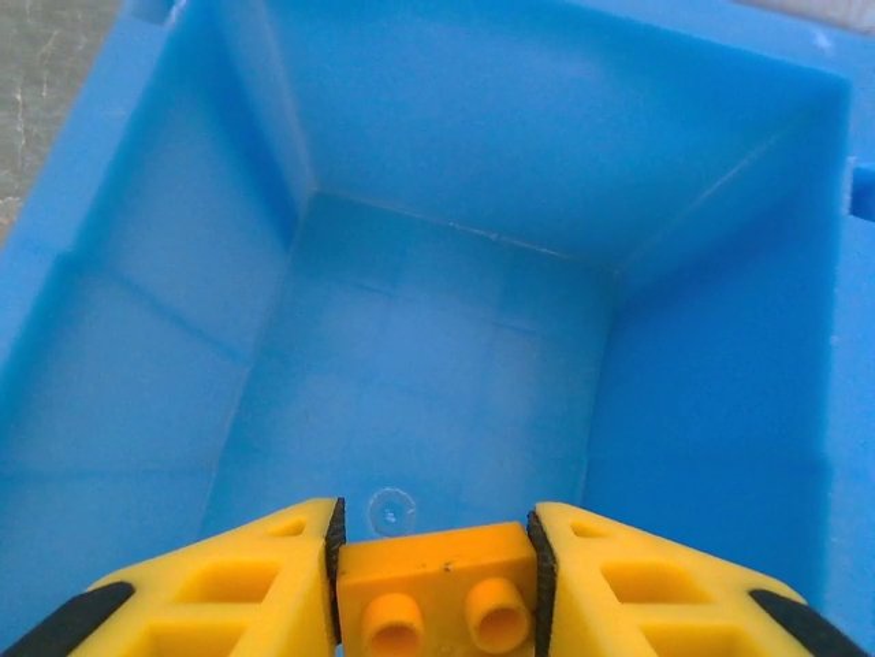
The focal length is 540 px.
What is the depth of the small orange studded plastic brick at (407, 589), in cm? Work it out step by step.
Real span ≈ 2.9 cm
Endpoints: (338, 589), (535, 589)
Span in pixels = 535 − 338 = 197 px
Distance from the camera = focal length × real span / span in pixels = 540 × 2.9 / 197 = 7.9 cm
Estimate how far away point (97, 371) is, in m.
0.111
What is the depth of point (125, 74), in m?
0.100
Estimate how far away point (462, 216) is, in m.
0.197
